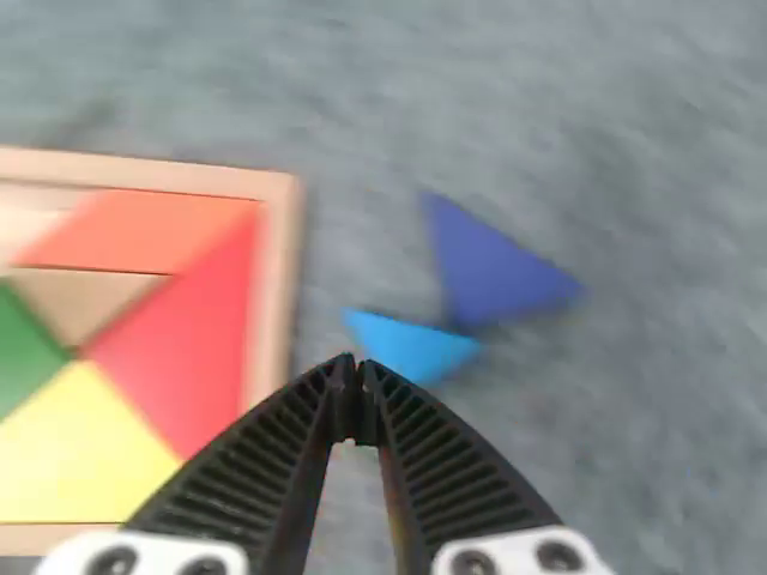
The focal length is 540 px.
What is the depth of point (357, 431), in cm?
12.1
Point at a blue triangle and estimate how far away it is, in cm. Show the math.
Location: (494, 280)
Opposite edges: (454, 320), (506, 236)
Size in pixels = sqrt((506 - 454)^2 + (320 - 236)^2) = 99 px
Real size: about 3.4 cm
Distance from the camera = focal length * real size / size in pixels = 540 * 3.4 / 99 = 18.5 cm
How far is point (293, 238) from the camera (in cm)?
18.2
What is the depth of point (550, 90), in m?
0.203
